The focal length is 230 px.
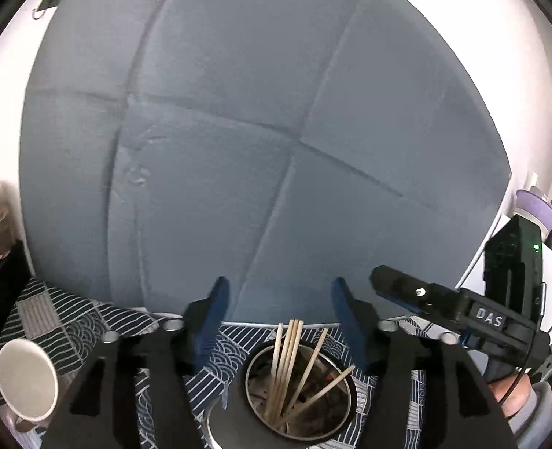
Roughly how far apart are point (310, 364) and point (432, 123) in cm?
38.0

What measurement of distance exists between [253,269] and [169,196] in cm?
15.2

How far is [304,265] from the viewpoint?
334 millimetres

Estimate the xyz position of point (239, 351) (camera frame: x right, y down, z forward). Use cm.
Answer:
(-6.0, 20.6, 32.4)

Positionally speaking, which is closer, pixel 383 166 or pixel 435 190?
pixel 383 166

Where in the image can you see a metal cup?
[298, 422]

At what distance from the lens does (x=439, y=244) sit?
42.8 cm

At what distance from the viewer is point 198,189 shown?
23.9cm

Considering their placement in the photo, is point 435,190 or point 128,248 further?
point 435,190

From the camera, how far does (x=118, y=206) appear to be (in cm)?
22.1

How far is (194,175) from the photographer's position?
0.23 meters

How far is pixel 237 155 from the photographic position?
23.1cm

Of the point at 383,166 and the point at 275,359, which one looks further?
the point at 383,166

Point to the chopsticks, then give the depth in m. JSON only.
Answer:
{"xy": [286, 368], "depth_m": 0.181}

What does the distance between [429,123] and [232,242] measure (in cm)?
35.2

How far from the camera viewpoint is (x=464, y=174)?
35.2cm

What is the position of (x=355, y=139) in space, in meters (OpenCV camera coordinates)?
(0.099, -0.106, 0.256)

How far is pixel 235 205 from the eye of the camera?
26.0 cm

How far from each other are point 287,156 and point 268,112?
0.05m
